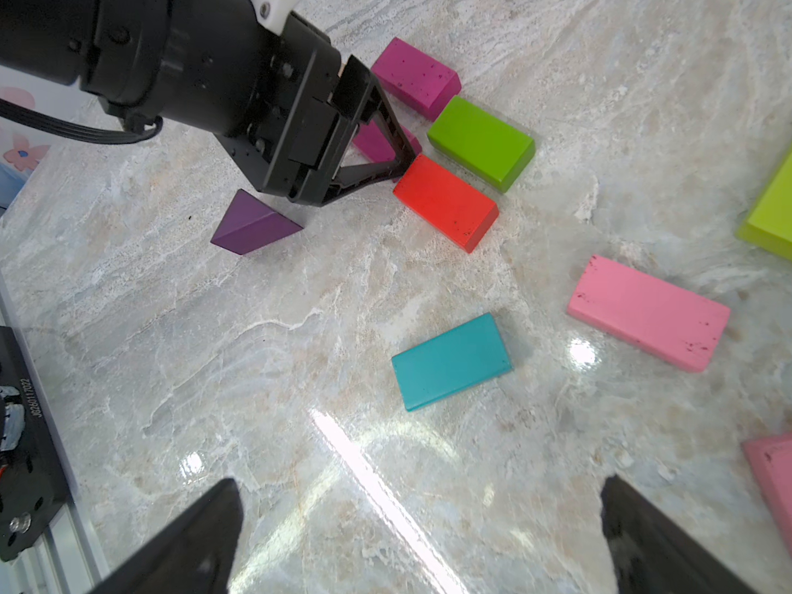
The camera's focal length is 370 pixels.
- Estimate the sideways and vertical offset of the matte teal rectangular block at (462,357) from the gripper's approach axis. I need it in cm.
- right: 1.7 cm / down: 2.9 cm
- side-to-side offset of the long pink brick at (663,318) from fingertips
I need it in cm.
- right: 10.6 cm
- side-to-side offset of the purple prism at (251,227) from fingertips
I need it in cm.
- left: 12.1 cm
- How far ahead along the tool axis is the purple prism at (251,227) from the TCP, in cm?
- 17.6 cm
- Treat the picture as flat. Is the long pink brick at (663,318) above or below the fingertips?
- above
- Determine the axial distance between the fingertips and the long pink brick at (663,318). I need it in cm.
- 8.2 cm
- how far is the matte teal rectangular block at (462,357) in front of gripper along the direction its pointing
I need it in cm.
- 9.5 cm
